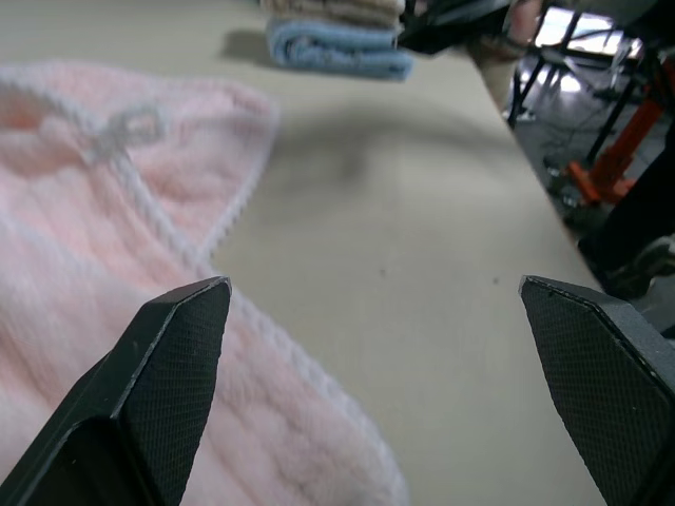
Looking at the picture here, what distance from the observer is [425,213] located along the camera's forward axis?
256 millimetres

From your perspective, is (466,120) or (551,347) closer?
(551,347)

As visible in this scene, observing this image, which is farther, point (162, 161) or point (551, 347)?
point (162, 161)

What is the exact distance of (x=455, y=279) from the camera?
212 millimetres

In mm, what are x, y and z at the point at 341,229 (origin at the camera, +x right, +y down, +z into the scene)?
(2, -14, 232)

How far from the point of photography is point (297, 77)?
422 millimetres

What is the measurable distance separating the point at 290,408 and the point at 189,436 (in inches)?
2.90

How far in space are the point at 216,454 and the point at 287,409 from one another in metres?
0.027

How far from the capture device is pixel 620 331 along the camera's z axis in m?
0.067

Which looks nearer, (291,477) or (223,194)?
(291,477)

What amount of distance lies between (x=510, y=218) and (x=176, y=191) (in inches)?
8.12

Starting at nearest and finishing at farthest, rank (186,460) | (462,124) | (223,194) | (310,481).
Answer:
(186,460) < (310,481) < (223,194) < (462,124)

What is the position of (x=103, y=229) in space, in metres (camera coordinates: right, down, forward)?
(-0.116, -0.013, 0.203)

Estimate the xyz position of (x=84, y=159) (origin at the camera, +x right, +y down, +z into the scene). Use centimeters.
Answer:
(-15.0, -5.7, 24.3)

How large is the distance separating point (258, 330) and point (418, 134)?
0.803 feet

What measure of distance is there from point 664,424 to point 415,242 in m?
0.178

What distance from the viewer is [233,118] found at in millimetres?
323

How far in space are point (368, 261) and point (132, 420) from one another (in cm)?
16.3

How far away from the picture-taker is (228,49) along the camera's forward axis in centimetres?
46.9

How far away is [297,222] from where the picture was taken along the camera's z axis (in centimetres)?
23.1

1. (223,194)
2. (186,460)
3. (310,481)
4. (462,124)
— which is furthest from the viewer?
(462,124)

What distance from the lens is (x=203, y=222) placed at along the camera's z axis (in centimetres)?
21.8

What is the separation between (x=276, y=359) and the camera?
16.0 centimetres
